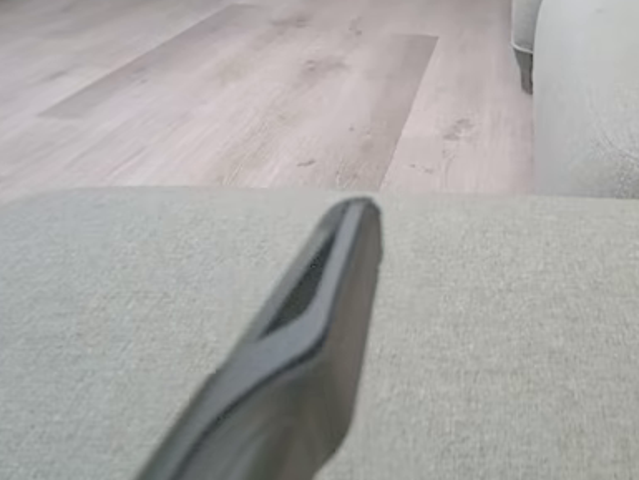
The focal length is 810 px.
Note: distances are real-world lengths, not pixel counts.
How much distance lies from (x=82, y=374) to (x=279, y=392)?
0.284 m

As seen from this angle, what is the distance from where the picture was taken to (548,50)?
1.169 metres

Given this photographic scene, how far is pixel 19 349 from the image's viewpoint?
0.369 meters

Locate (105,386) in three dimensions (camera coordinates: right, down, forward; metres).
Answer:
(-0.076, 0.053, 0.337)

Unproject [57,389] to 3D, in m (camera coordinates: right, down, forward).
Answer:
(-0.093, 0.054, 0.338)

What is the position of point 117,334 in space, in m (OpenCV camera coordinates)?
(-0.080, 0.038, 0.370)

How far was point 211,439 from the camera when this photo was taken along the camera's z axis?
0.073m

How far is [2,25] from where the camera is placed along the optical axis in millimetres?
2440

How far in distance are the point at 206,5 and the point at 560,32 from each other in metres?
1.789

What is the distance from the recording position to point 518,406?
29.5cm

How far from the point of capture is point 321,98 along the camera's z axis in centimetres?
182.2

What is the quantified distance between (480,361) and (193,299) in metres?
0.135

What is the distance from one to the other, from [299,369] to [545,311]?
28.6 cm

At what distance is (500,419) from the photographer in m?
0.290

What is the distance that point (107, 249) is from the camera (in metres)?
0.451

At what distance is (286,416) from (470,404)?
0.233 metres

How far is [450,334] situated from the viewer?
0.338 meters
